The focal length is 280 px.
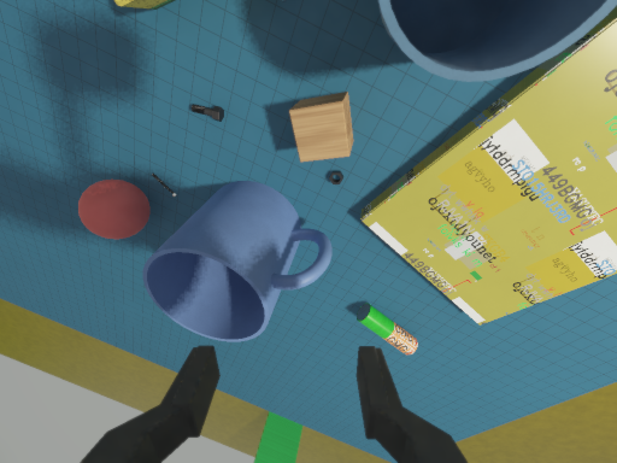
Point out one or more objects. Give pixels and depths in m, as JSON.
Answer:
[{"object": "bolt", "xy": [209, 111], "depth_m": 0.209}, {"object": "book", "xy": [518, 189], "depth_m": 0.186}, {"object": "nut", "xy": [336, 181], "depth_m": 0.224}, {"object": "battery", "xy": [387, 329], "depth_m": 0.289}, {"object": "mug", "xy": [242, 242], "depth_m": 0.185}, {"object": "cube", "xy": [322, 127], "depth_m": 0.173}]

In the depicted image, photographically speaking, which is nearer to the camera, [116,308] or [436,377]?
[436,377]

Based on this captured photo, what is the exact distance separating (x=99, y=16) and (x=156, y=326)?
1.236ft

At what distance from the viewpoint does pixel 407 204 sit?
0.208m

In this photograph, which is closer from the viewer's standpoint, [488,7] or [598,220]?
[488,7]

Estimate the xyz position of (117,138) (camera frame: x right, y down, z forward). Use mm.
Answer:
(-167, -82, 247)

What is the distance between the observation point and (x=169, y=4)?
181 mm

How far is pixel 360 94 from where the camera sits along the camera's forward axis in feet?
0.617

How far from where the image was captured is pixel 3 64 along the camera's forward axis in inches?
9.06

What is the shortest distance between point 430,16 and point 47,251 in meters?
0.482

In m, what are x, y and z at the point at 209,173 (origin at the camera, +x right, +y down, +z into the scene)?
(-0.087, -0.051, 0.248)

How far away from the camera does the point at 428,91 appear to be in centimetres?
17.9

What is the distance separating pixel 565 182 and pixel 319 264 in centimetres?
16.3

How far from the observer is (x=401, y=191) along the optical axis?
0.667ft

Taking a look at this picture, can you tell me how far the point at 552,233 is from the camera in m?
0.198

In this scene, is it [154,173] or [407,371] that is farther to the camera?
[407,371]

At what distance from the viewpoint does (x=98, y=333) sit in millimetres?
476
